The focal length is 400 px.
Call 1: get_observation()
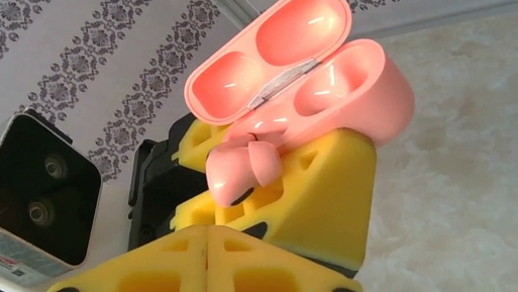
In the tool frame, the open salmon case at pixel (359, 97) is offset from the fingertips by 0.040 metres to the right, 0.026 metres up and 0.025 metres forward.
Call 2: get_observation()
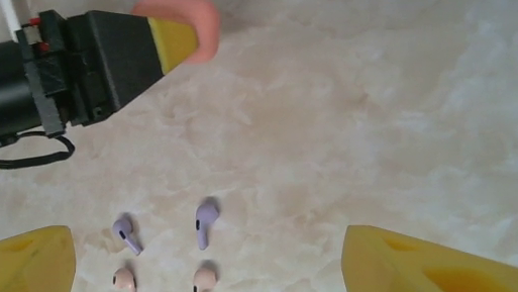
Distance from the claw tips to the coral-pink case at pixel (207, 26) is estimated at 0.185 metres.
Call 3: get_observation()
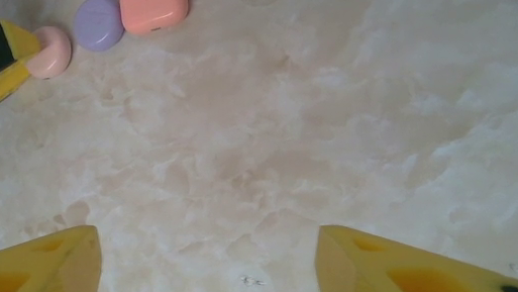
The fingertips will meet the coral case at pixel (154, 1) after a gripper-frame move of 0.040 metres to the left, 0.002 metres up and 0.248 metres forward.
